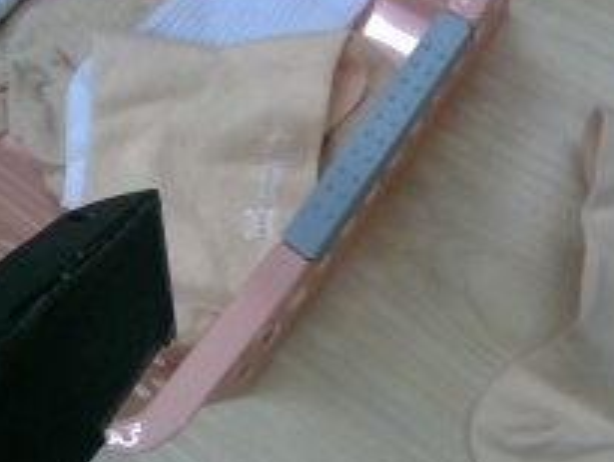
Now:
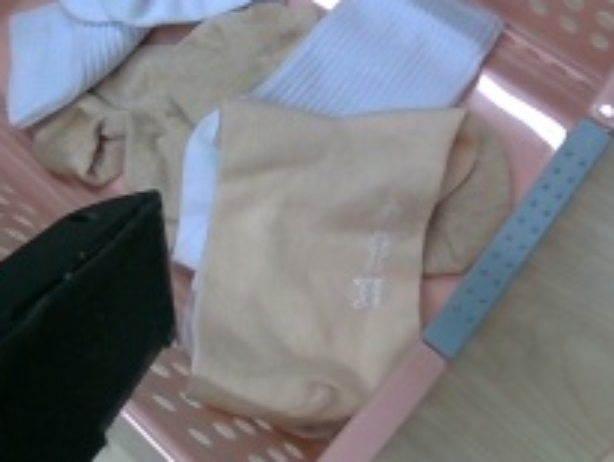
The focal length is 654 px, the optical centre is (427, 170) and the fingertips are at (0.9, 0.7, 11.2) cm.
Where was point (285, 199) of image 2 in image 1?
[166, 132]
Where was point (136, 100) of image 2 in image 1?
[22, 52]
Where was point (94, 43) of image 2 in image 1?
out of view
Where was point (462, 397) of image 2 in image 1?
[363, 322]
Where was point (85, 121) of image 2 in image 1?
out of view
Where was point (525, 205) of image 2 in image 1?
[383, 101]
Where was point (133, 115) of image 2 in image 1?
[15, 65]
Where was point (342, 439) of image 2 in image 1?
[199, 348]
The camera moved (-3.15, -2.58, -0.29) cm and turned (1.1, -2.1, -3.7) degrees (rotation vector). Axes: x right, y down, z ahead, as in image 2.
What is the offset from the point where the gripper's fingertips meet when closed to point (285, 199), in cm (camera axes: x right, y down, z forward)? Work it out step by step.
In image 1: (166, 132)
Lens distortion: small
Corrected for the turn = (166, 132) rotated by (-1.1, 2.1, 3.7) degrees = (196, 129)
Parallax in x = 196 - 285 = -89 px
Pixels from centre = 196 - 427 = -231 px
Depth = (focal length * move right - pixels from centre * move ahead) / parallax = (654 * (-3.15) - (-231) * (-0.29)) / (-89) = (-2060.1 - 66.99) / (-89) = -2127.09 / (-89) = 23.9 cm
Right of the camera = (x - centre x) * depth / focal length = (285 - 427) * 23.9 / 654 = -5.2 cm
Down from the camera = (y - centre y) * depth / focal length = (199 - 170) * 23.9 / 654 = 1.1 cm
Offset = (right, down, depth) - fingertips = (-5.2, 1.1, 23.9) - (0.9, 0.7, 11.2) = (-6.1, 0.4, 12.7) cm
Would closing now pinch that exact spot? no
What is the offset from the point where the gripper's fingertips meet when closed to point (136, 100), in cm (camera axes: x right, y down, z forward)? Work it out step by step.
In image 1: (22, 52)
Lens distortion: small
Corrected for the turn = (22, 52) rotated by (-1.1, 2.1, 3.7) degrees = (64, 43)
Parallax in x = 64 - 136 = -72 px
Pixels from centre = 64 - 427 = -363 px
Depth = (focal length * move right - pixels from centre * move ahead) / parallax = (654 * (-3.15) - (-363) * (-0.29)) / (-72) = (-2060.1 - 105.27) / (-72) = -2165.37 / (-72) = 30.1 cm
Right of the camera = (x - centre x) * depth / focal length = (136 - 427) * 30.1 / 654 = -13.4 cm
Down from the camera = (y - centre y) * depth / focal length = (100 - 170) * 30.1 / 654 = -3.2 cm
Offset = (right, down, depth) - fingertips = (-13.4, -3.2, 30.1) - (0.9, 0.7, 11.2) = (-14.3, -3.9, 18.9) cm
Would closing now pinch that exact spot? no
